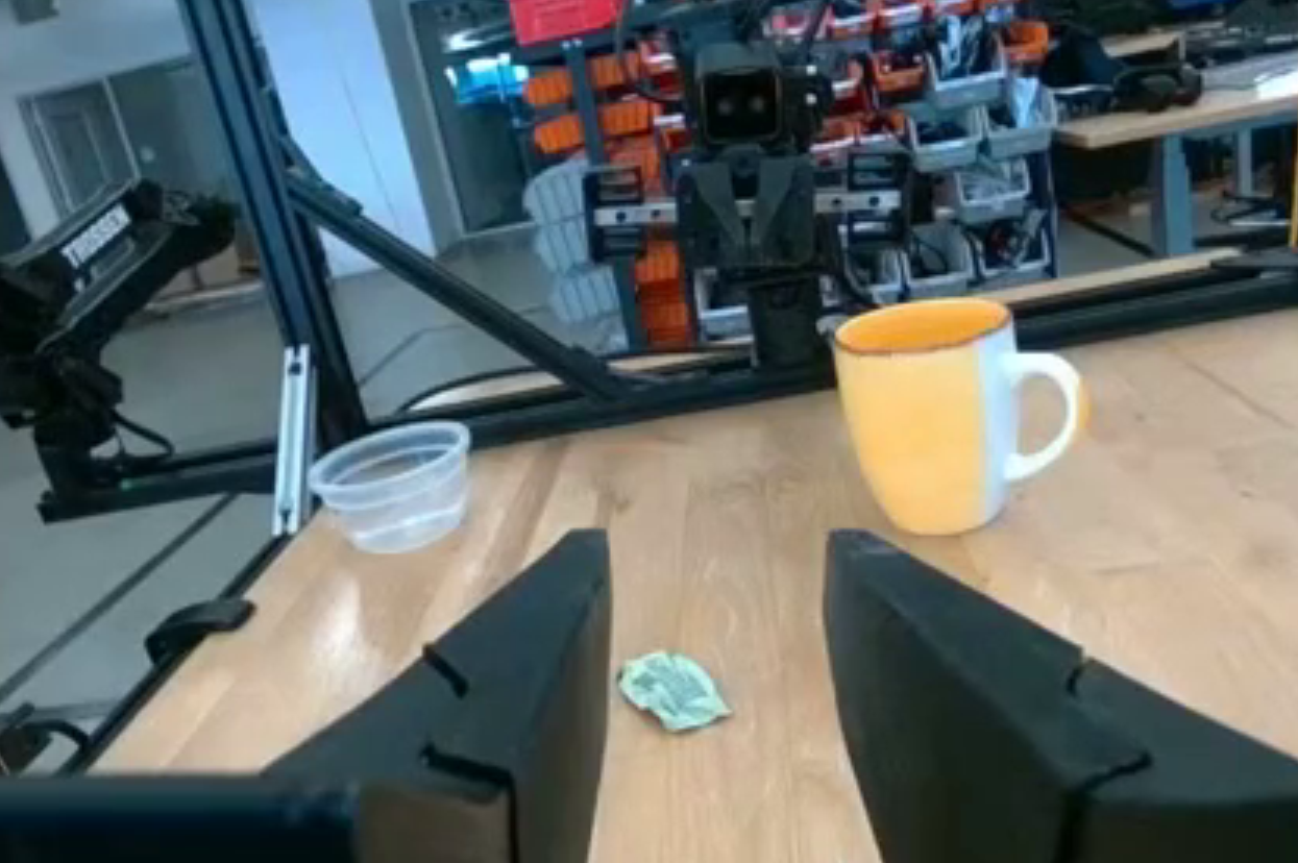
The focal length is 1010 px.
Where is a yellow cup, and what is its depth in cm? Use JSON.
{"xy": [933, 364], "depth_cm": 46.2}
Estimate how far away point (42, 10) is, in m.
5.24
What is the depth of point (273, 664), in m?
0.53
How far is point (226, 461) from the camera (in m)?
0.84
